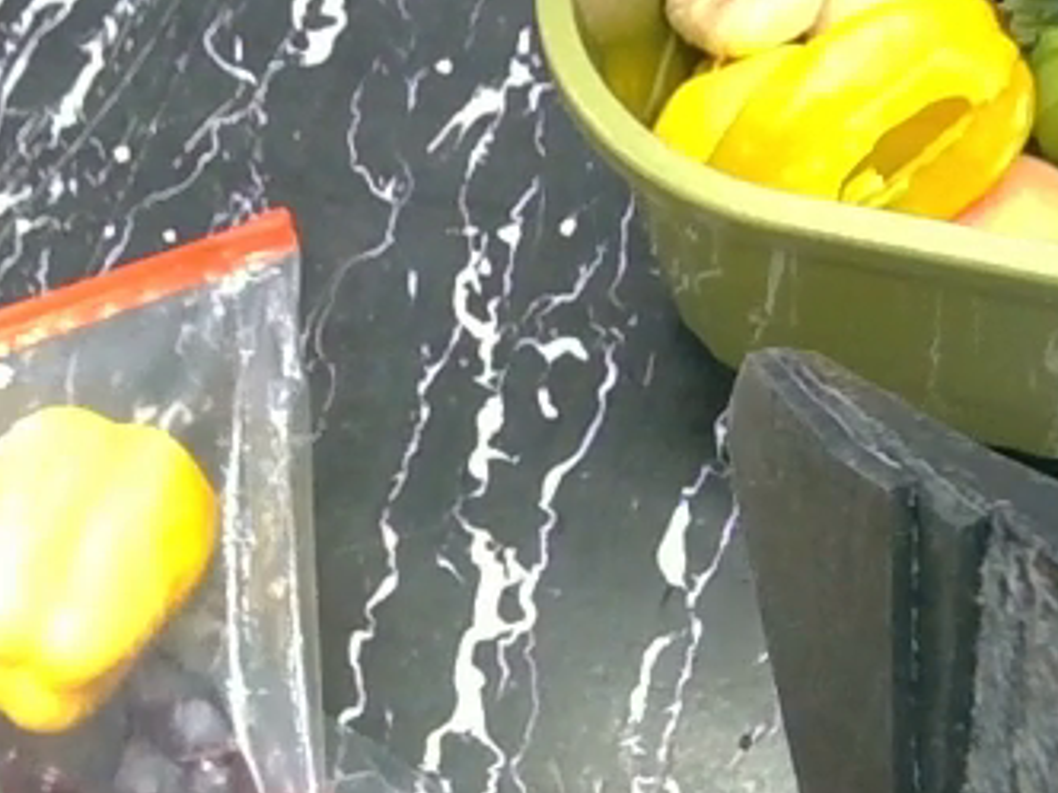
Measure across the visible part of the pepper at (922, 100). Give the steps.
Real size ≈ 8.5 cm
Edges: (726, 66), (1030, 119)
Apparent size = √((1030 − 726)² + (119 − 66)²) = 309 px
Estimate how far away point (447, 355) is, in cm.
48.4
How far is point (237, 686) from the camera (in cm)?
37.1
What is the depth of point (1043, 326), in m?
0.31
